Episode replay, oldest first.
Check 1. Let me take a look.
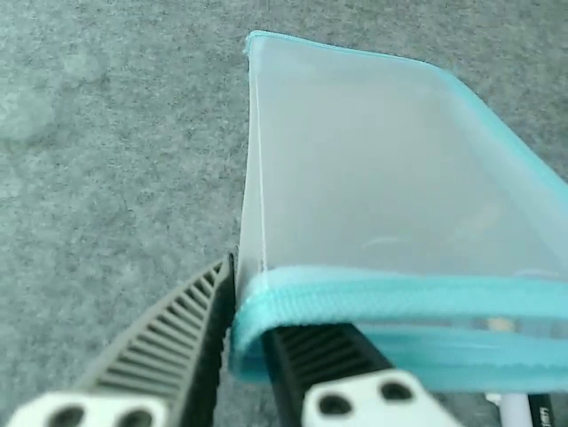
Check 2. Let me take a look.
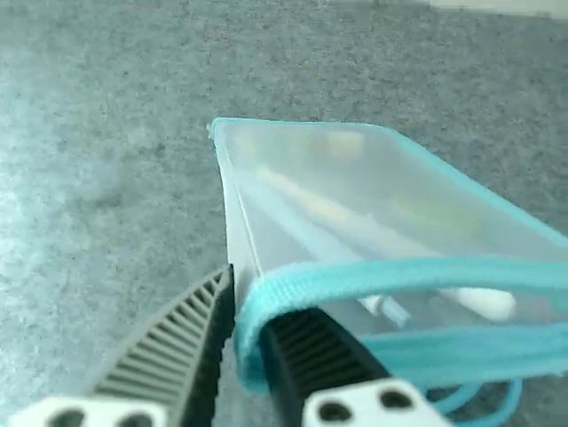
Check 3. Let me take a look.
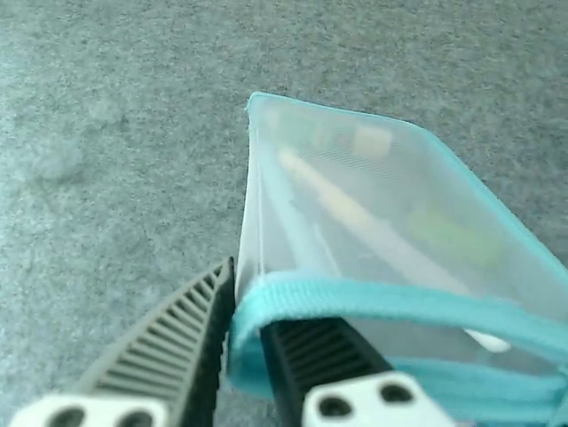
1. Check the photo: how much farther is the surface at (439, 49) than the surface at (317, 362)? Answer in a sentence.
The gap is 24.4 cm.
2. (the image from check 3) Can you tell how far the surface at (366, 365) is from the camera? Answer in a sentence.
The depth is 8.4 cm.
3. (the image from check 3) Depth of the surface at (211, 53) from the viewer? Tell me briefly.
Approximately 31.0 cm.
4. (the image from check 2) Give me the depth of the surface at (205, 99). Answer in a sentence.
I'd say 30.7 cm.
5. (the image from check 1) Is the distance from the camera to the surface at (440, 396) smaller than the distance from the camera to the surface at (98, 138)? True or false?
true
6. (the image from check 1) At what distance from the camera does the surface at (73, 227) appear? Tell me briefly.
Close to 20.2 cm.
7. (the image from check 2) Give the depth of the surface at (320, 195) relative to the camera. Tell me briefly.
Estimated at 21.3 cm.
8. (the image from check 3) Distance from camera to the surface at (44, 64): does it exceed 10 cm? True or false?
true
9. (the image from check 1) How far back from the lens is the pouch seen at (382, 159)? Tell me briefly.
Roughly 22.0 cm.
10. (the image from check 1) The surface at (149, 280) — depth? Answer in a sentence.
The surface at (149, 280) sits about 19.3 cm away.
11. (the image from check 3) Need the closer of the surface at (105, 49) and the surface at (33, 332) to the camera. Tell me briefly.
Going with the surface at (33, 332).
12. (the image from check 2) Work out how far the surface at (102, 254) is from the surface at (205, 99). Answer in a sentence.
I'd say 13.9 cm.
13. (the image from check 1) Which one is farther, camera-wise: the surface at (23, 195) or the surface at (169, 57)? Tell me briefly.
Probably the surface at (169, 57).
